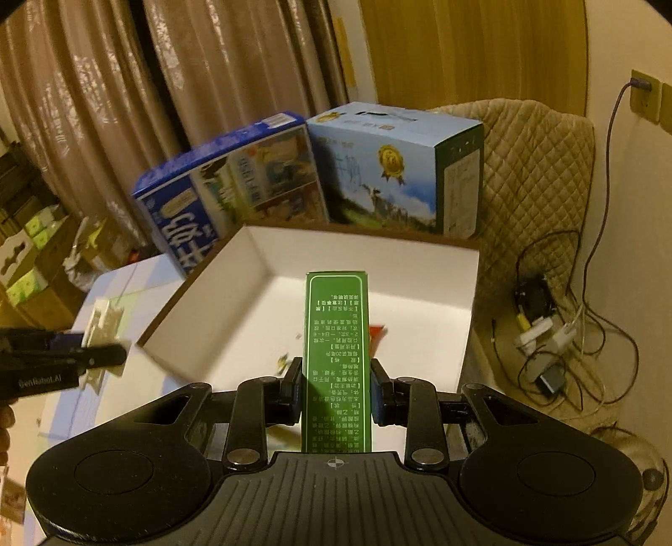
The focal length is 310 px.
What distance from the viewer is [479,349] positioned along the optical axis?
1.181 ft

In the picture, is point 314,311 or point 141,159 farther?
point 141,159

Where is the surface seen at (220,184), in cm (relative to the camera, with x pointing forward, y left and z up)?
(42.5, 16.9, 15.7)

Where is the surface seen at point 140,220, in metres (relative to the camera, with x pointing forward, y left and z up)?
(1.567, 1.145, 0.415)

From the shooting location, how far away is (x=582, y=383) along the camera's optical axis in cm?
55.2

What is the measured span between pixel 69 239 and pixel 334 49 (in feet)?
4.611

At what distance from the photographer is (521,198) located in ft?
1.853

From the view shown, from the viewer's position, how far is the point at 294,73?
106.0cm

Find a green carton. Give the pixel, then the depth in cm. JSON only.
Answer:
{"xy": [338, 361], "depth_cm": 12.2}

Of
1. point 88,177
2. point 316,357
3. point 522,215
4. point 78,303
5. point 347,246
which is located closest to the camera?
point 316,357

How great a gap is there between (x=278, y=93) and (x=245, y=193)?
1044 millimetres

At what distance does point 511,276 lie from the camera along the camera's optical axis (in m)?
0.691

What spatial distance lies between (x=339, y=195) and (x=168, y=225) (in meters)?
0.293

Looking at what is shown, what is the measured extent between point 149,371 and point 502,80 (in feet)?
2.703

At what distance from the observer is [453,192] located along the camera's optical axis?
383 millimetres

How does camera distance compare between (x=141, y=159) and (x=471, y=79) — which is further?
(x=141, y=159)

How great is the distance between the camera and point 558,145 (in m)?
0.477

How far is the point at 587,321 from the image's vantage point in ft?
2.075
